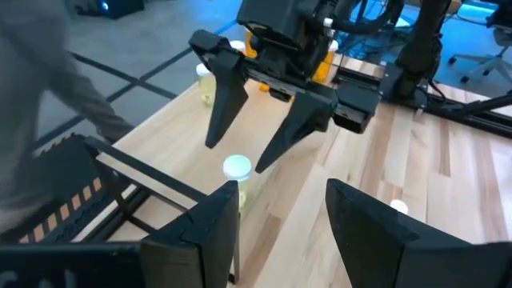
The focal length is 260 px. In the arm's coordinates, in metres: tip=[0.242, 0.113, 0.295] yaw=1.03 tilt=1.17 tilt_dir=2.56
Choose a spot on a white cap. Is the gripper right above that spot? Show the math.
White cap: pixel (237, 167)
Where the gripper would land: below the image
Error right in the image ≈ -0.022 m
Error up in the image ≈ 0.095 m
Image right, in the arm's axes = (cos(yaw), sin(yaw)) = (cos(1.03), sin(1.03)) = (0.515, 0.857)
Image up, in the arm's axes = (-sin(yaw), cos(yaw)) = (-0.857, 0.515)
Move = error right * image right + error up * image up = -0.022 * (0.515, 0.857) + 0.095 * (-0.857, 0.515) = (-0.093, 0.030) m
Goal = tip + move = (0.242, 0.113) + (-0.093, 0.030) = (0.149, 0.143) m
Length of the move = sqrt((-0.093)^2 + 0.030^2) = 0.098 m
Lined up (within 0.02 m)? 0.098 >= 0.02, so no
